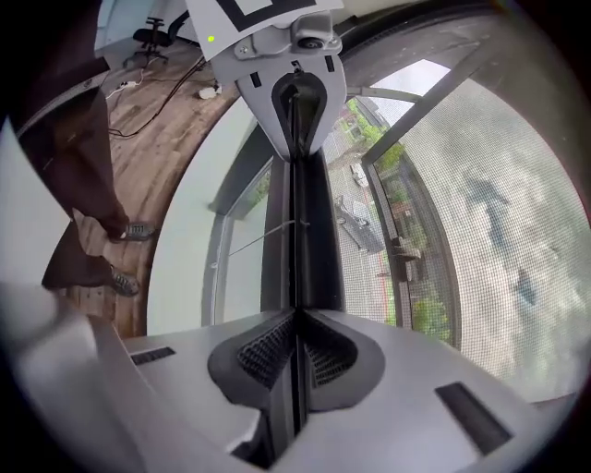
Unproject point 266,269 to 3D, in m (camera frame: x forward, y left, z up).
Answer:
(0.138, 0.031, -0.032)

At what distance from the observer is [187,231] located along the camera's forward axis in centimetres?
72.7

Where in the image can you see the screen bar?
(308,231)

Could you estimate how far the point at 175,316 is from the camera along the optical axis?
578 mm

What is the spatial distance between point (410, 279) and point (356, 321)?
0.333m

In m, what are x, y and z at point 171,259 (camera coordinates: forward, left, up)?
(0.636, 0.723, -0.120)

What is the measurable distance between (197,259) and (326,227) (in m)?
0.895

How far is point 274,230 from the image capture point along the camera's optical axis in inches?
5.50

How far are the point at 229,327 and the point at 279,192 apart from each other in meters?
0.134

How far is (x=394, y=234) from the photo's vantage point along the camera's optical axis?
34.0cm

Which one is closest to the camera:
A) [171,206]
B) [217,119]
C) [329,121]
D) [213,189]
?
[329,121]

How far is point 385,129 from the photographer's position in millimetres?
370

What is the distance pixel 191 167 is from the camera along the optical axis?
80.2cm

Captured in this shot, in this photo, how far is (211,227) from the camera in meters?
0.830

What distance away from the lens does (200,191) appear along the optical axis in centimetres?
82.0

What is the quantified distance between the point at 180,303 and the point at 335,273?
36.68 inches

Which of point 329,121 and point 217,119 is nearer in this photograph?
point 329,121

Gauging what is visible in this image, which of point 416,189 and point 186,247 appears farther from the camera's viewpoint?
point 186,247
